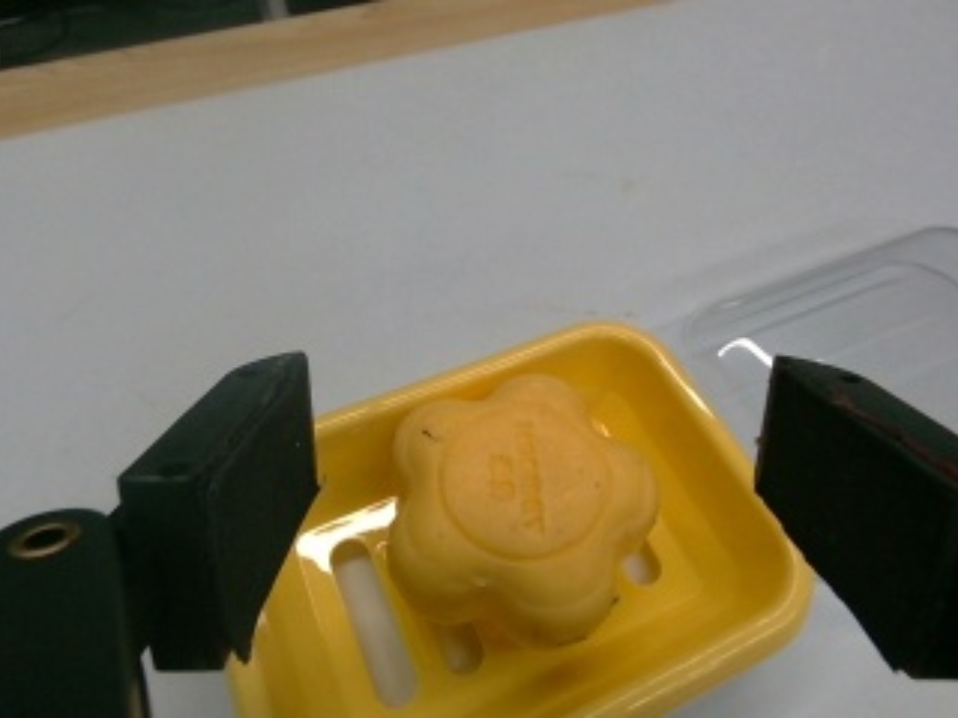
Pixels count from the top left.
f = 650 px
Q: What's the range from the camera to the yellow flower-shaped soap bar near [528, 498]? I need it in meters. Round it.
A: Roughly 0.14 m from the viewpoint.
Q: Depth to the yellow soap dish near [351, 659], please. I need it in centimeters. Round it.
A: Roughly 16 cm.
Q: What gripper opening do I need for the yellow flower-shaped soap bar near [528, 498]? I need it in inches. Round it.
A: 2 in or so.
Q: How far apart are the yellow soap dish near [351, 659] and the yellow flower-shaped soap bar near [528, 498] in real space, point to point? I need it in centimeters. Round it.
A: That's roughly 6 cm.
